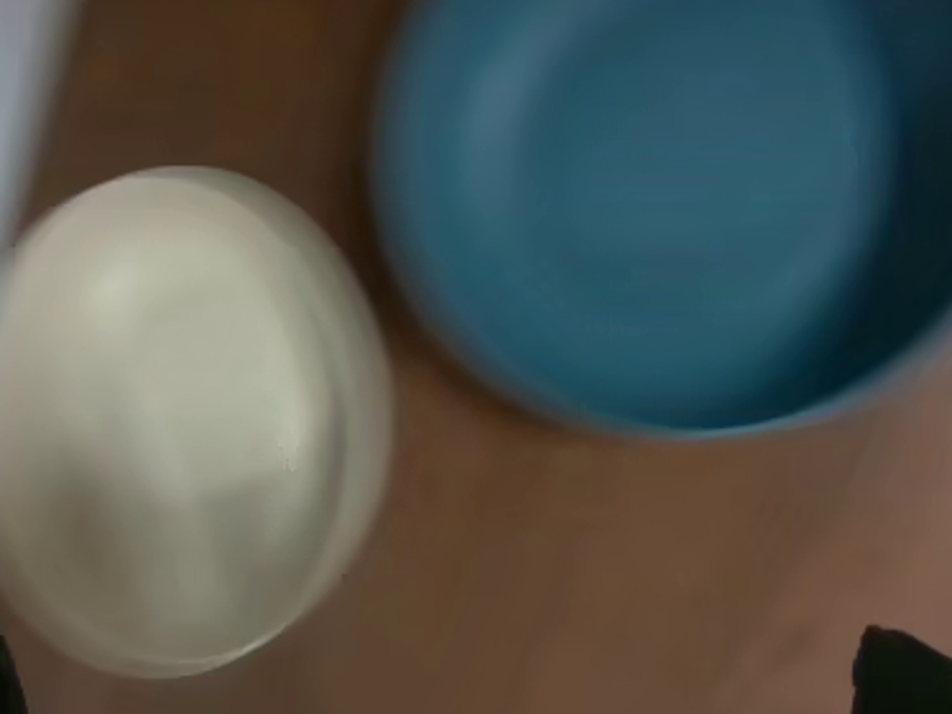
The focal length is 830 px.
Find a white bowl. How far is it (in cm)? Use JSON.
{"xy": [177, 447], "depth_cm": 38.3}
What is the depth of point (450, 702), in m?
0.337
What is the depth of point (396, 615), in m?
0.345
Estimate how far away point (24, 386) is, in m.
0.404
